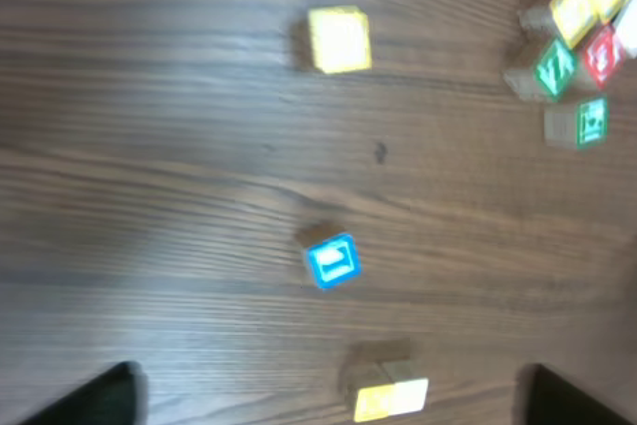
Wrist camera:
- To push the bright yellow cube at pixel (573, 10) away from the gripper, which side of it should your hand go on, left or right, as seen from the camera?
= left
- Which of the bright yellow cube at pixel (573, 10) or the blue-framed block at pixel (332, 256) does not have the other one to its right, from the camera's view?
= the bright yellow cube
